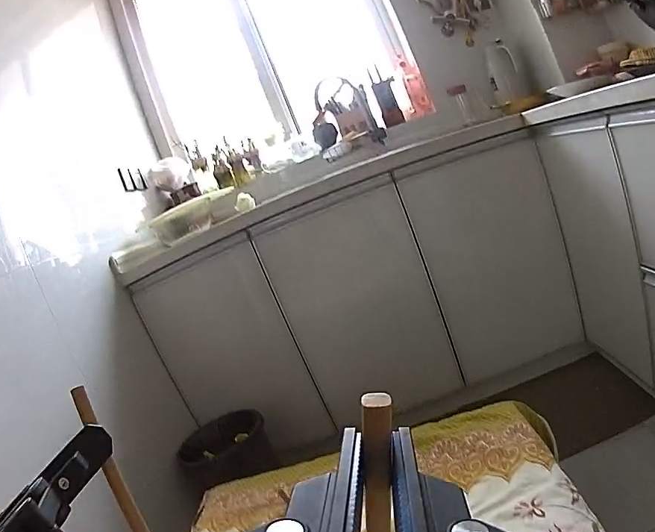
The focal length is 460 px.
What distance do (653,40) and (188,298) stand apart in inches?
63.06

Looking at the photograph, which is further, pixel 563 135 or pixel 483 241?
pixel 483 241

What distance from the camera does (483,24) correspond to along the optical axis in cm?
153.6

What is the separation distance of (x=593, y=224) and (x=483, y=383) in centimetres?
57.5

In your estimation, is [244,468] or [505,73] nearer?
[244,468]

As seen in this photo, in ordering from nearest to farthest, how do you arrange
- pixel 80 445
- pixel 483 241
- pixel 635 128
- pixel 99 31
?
1. pixel 80 445
2. pixel 635 128
3. pixel 483 241
4. pixel 99 31

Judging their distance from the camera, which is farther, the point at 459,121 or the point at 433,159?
the point at 459,121

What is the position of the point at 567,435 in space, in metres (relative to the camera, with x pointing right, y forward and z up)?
(0.600, 0.985, -0.415)

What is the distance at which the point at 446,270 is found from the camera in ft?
3.950

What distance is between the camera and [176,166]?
5.667 feet

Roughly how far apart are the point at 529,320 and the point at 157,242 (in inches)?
46.97

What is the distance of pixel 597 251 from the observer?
0.987 metres

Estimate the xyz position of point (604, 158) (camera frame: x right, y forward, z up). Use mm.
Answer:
(557, 807, 241)

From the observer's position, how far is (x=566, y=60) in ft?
4.174

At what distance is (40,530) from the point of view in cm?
10.9

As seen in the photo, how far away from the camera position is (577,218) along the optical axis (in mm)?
1039

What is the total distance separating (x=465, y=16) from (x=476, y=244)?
97.8 cm

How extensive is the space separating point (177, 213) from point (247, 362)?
53.0 cm

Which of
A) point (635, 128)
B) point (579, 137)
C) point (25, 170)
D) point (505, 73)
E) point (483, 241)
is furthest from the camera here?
point (505, 73)

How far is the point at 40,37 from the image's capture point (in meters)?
1.138

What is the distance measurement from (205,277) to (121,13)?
1.451 m

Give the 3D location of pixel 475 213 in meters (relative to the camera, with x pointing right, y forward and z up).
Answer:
(0.387, 1.173, 0.145)

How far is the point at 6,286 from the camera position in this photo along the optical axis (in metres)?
0.773
